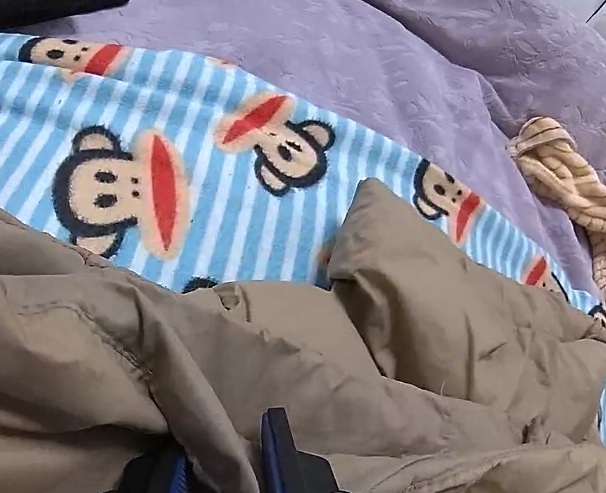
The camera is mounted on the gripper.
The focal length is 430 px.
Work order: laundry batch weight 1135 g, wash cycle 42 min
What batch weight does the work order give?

The work order gives a batch weight of 1135 g.

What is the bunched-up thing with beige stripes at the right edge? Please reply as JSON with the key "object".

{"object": "striped beige cloth"}

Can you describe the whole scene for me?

Several soft fabrics are layered together, with a crumpled tan padded garment in front and a striped fleece printed with monkey faces behind it. Purple textured fabric spreads across the back, and a striped beige cloth lies at the right. The dark tips of a gripper reach in from the bottom.

I'd like the distance from the camera to the blue striped monkey-print blanket seen at <99, 130>. (Unit: cm) Reply in plain English.

The camera is separated from the blue striped monkey-print blanket seen at <99, 130> by 21.4cm.

Say the depth of the tan padded jacket seen at <30, 385>. (Unit: cm) Reply in plain English.

From where the picture was taken, the tan padded jacket seen at <30, 385> is about 8.5cm away.

checking depth order, the surface at <95, 118> or the purple quilt seen at <361, 11> nearer the camera? Reply in plain English.

In the depth comparison of the surface at <95, 118> and the purple quilt seen at <361, 11>, the closer one is the surface at <95, 118>.

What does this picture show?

A gripper is held over a tan padded garment lying on a blue and white striped fleece with cartoon monkey faces, with purple fabric behind it.

